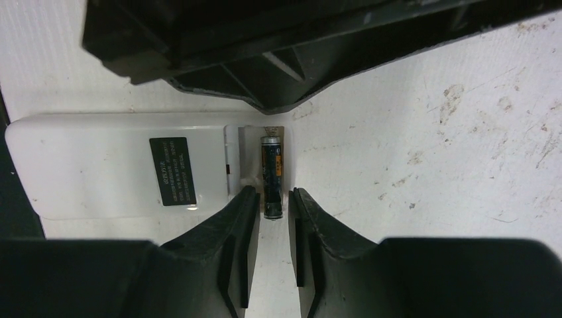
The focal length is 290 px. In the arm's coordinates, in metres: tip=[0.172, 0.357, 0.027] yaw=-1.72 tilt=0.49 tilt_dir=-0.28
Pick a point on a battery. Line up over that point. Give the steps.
Battery: pixel (272, 160)
Spot straight below the gripper: (273, 193)
Error right in the image ≈ -0.001 m
Error up in the image ≈ 0.018 m
Image right, in the arm's axes = (cos(yaw), sin(yaw)) = (cos(-1.72), sin(-1.72)) = (-0.149, -0.989)
Image up, in the arm's axes = (-sin(yaw), cos(yaw)) = (0.989, -0.149)
Move = error right × image right + error up × image up = -0.001 × (-0.149, -0.989) + 0.018 × (0.989, -0.149) = (0.018, -0.002) m
Target = tip + move = (0.172, 0.357) + (0.018, -0.002) = (0.190, 0.355) m
Length of the move = √(0.018² + (-0.002)²) = 0.018 m
Lined up before the move (within 0.02 m)? 0.018 < 0.02, so yes
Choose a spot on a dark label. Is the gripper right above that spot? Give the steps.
Dark label: pixel (170, 154)
Spot straight below the gripper: (273, 193)
Error right in the image ≈ -0.048 m
Error up in the image ≈ 0.024 m
Image right, in the arm's axes = (cos(yaw), sin(yaw)) = (cos(-1.72), sin(-1.72)) = (-0.149, -0.989)
Image up, in the arm's axes = (-sin(yaw), cos(yaw)) = (0.989, -0.149)
Move = error right × image right + error up × image up = -0.048 × (-0.149, -0.989) + 0.024 × (0.989, -0.149) = (0.031, 0.044) m
Target = tip + move = (0.172, 0.357) + (0.031, 0.044) = (0.203, 0.401) m
Length of the move = √(0.031² + 0.044²) = 0.054 m
Lined up (within 0.02 m)? 0.054 ≥ 0.02, so no
